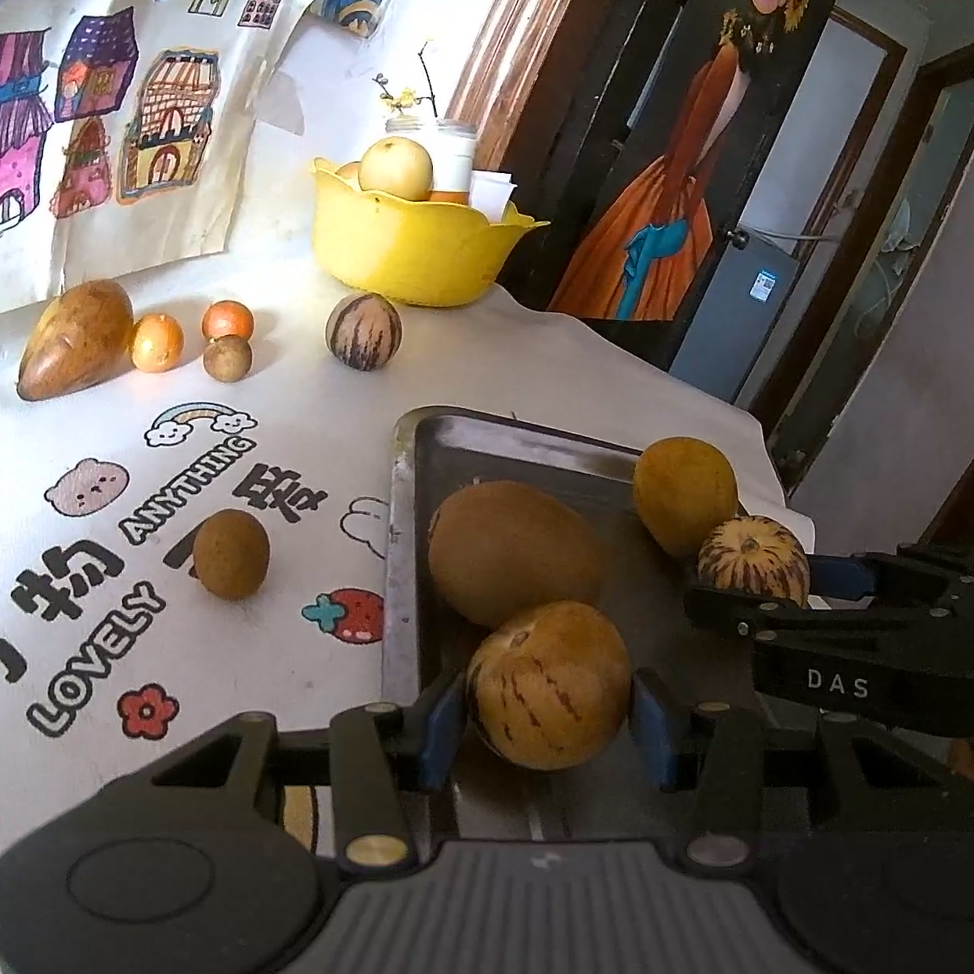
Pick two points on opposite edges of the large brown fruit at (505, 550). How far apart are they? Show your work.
True size ≈ 5.7 cm
Endpoints: (430, 569), (592, 530)
Size in pixels = √((592 − 430)² + (569 − 530)²) = 167 px
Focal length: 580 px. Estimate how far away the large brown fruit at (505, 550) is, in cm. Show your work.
Distance = focal length × true size ÷ size in pixels = 580 × 5.7 ÷ 167 = 19.8 cm
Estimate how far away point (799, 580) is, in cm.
22.3
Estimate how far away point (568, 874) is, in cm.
5.4
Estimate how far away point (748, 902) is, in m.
0.05
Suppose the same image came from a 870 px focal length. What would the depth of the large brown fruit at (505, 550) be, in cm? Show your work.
Distance = focal length × true size ÷ size in pixels = 870 × 5.7 ÷ 167 = 29.7 cm
